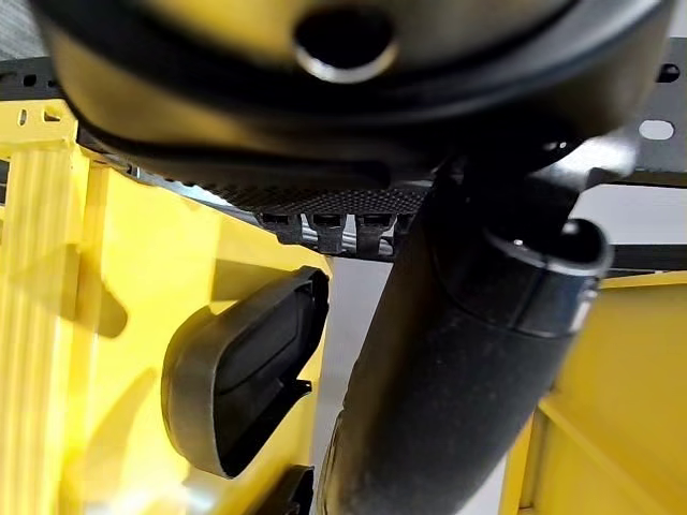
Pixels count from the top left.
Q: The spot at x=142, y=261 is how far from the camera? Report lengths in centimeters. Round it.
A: 21 centimeters.
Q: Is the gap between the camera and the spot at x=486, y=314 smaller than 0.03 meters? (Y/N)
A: N.
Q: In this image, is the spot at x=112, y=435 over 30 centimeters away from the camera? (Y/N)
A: N.
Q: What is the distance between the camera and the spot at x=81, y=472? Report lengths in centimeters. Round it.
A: 19 centimeters.
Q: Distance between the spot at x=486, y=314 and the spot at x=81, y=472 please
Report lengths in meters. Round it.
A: 0.25 meters.
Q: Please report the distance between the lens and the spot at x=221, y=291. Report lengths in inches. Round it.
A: 11 inches.
